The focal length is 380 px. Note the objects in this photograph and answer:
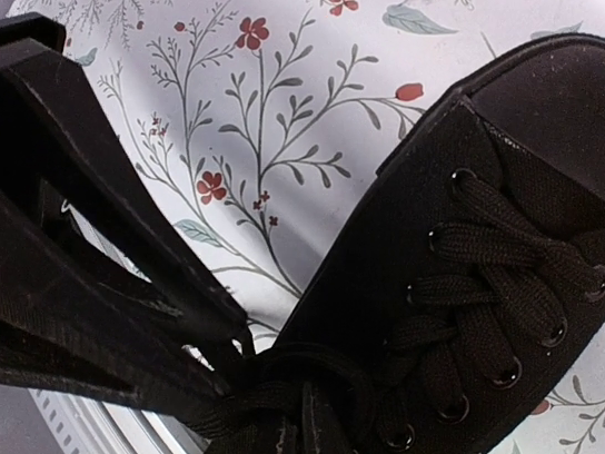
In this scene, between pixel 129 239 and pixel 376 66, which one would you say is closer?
pixel 129 239

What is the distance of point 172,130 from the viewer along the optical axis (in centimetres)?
18.1

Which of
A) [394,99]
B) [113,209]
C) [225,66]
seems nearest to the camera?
[113,209]

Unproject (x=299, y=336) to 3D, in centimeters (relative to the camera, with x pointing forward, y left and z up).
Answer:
(11.8, 0.1, -3.5)

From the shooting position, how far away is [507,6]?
0.122 metres

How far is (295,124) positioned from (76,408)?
9.10 inches

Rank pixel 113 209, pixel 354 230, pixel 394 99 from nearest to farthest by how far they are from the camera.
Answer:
pixel 113 209, pixel 354 230, pixel 394 99

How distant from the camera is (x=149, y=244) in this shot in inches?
2.81

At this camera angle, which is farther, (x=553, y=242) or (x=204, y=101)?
(x=204, y=101)

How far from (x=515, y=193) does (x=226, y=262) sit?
0.396ft

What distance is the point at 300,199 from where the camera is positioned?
0.154m

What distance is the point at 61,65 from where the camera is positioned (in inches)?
2.72

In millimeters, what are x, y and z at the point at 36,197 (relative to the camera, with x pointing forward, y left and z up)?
(75, 64, 6)

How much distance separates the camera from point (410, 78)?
138 mm

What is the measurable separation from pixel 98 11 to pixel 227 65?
0.143 metres

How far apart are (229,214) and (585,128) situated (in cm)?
14.0

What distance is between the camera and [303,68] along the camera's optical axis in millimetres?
155

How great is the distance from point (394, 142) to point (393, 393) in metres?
0.091

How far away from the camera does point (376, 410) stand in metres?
0.091

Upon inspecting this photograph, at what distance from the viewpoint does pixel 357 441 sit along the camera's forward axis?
87mm

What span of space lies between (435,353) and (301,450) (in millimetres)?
42

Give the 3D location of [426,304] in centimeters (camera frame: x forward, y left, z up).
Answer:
(9.6, -3.3, -2.1)
